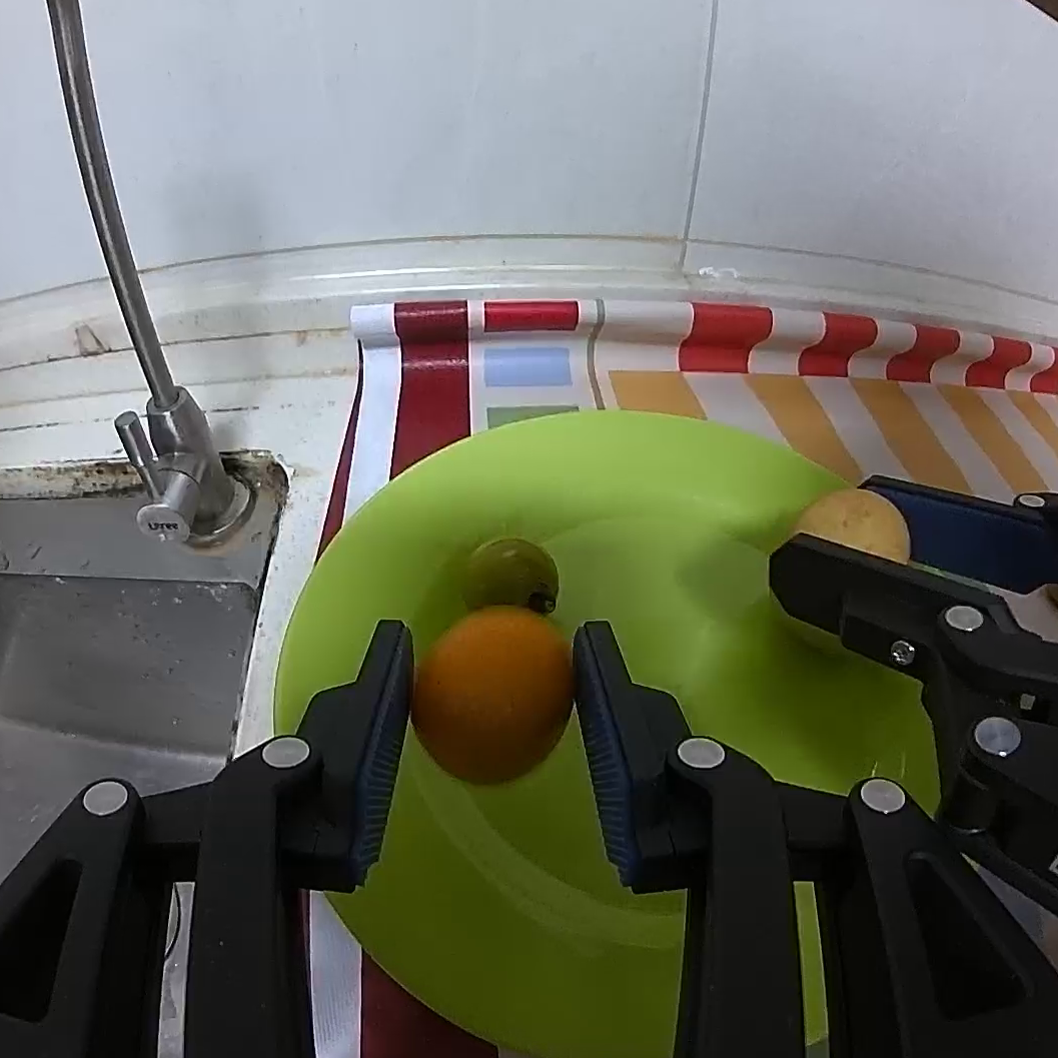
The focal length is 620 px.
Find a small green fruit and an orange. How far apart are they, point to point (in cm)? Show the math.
Small green fruit: at (510, 571), depth ~ 16.8 cm
Orange: at (495, 694), depth ~ 10.0 cm
Offset in the image plane ~ 1.2 cm
Depth offset = 16.8 - 10.0 = 6.8 cm
Straight-line distance = sqrt(offset in the image plane**2 + depth offset**2) = sqrt(1.2**2 + 6.8**2) = 6.9 cm
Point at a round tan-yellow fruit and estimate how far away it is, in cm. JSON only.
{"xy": [856, 523], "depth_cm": 13.2}
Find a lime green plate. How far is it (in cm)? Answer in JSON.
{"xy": [701, 503], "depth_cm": 21.5}
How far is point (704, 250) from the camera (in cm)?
27.2
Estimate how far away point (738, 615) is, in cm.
18.6
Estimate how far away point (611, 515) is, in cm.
21.5
